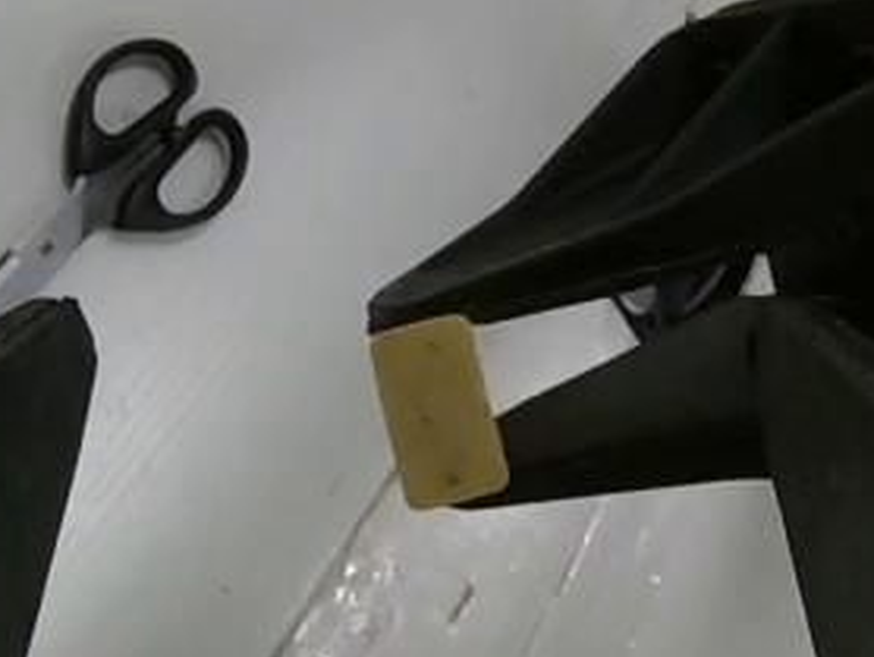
Question: how long is the thing, the tan eraser
Answer: about 2 cm

Question: Is the tan eraser more than 2.7 cm in width? Reply YES or NO.
Answer: NO

Question: How far away from the viewer does the tan eraser sit?
Answer: about 15 cm

